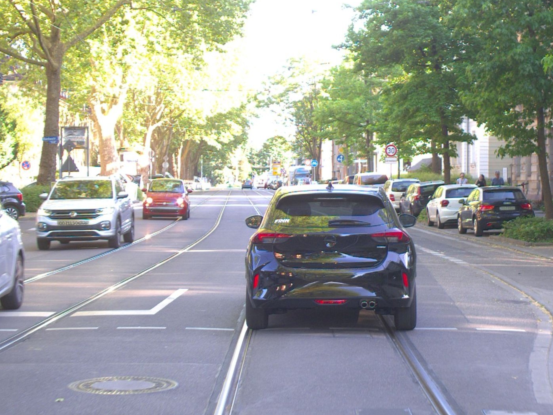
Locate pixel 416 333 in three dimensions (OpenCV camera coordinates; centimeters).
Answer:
(135, 120, 1310)

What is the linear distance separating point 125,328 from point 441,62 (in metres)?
38.6

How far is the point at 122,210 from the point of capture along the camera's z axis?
95.8 ft

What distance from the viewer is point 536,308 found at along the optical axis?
1620 cm

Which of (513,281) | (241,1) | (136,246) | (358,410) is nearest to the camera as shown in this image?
(358,410)

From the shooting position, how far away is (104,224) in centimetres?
2928

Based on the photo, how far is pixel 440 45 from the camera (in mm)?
51609

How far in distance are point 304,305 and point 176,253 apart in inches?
521

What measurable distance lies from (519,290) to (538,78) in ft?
46.5

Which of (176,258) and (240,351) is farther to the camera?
(176,258)

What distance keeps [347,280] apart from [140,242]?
17.8 meters

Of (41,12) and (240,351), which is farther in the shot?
(41,12)

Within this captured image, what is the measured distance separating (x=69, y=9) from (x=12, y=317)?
45.9m

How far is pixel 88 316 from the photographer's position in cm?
1458

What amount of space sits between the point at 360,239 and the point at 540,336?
6.91ft

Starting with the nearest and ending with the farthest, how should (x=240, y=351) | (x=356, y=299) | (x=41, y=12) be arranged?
1. (x=240, y=351)
2. (x=356, y=299)
3. (x=41, y=12)

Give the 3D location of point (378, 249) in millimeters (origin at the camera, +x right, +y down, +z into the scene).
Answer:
(957, 390, 12721)

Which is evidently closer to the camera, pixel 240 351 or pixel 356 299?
pixel 240 351

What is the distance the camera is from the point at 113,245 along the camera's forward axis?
92.1 feet

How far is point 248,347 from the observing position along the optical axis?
39.8 feet

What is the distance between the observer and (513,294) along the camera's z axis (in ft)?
59.1

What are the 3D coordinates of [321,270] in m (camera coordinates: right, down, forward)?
(0.41, 0.59, 12.63)

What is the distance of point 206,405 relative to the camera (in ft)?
29.9
